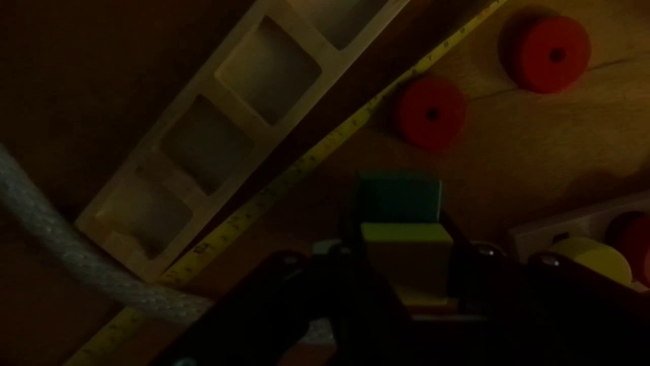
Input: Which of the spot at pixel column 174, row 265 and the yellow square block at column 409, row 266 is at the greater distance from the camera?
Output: the spot at pixel column 174, row 265
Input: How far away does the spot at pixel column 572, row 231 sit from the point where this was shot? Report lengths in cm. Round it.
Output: about 20 centimetres
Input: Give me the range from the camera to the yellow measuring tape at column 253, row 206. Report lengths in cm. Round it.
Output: about 21 centimetres
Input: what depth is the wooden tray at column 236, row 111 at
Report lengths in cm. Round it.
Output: about 19 centimetres
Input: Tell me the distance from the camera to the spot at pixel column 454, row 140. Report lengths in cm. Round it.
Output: about 21 centimetres
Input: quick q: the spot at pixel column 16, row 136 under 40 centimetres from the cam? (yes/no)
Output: yes
